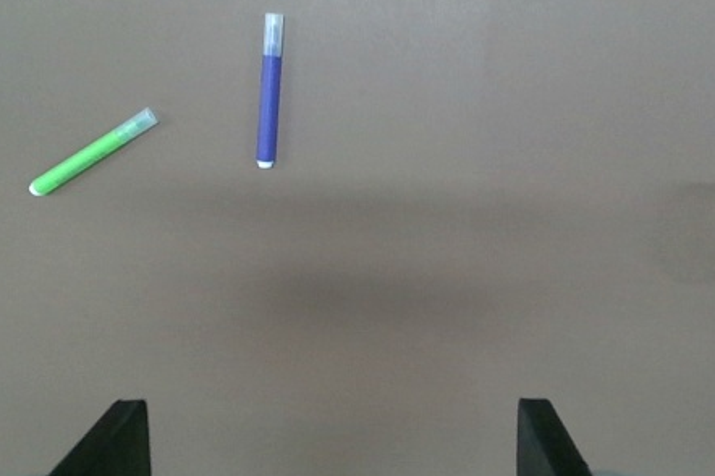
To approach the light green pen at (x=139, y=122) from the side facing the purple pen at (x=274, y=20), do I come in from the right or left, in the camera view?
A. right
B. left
A. right
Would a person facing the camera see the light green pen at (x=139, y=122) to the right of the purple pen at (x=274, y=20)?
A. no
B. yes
B. yes
